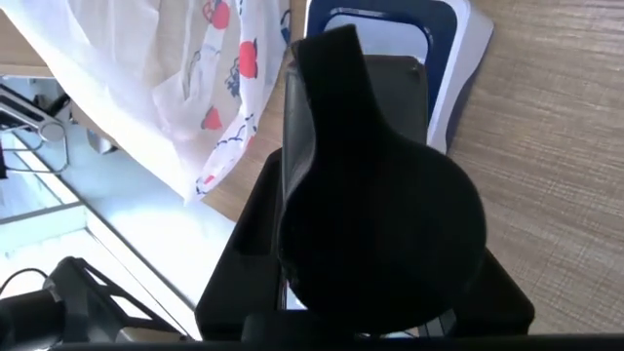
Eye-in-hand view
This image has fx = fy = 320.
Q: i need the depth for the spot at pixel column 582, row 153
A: It's 17.9 cm away.
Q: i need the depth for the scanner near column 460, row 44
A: It's 14.9 cm away.
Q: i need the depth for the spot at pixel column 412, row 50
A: It's 15.8 cm away.
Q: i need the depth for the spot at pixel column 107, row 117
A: It's 28.3 cm away.
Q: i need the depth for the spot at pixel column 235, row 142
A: It's 27.6 cm away.
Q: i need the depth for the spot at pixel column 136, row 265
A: It's 204.7 cm away.
